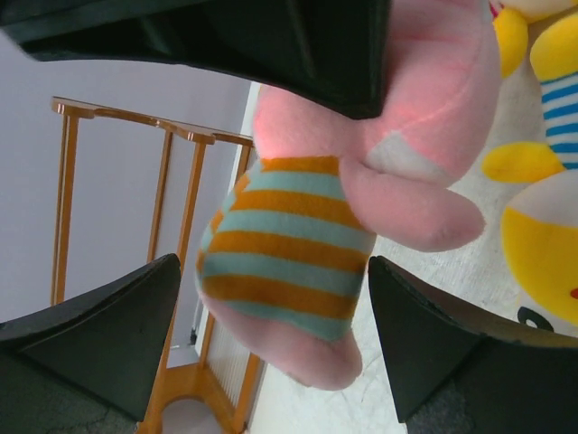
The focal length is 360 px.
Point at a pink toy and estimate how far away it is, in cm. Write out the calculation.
Location: (334, 181)
Endpoints: (228, 328), (491, 24)
Size in pixels = √((491 − 228)² + (328 − 24)²) = 402 px
Physical size ≈ 14.5 cm
Distance = focal length × physical size / size in pixels = 360 × 14.5 / 402 = 13.0 cm
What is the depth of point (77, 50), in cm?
9.7
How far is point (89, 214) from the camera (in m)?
0.601
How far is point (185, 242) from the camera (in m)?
0.466
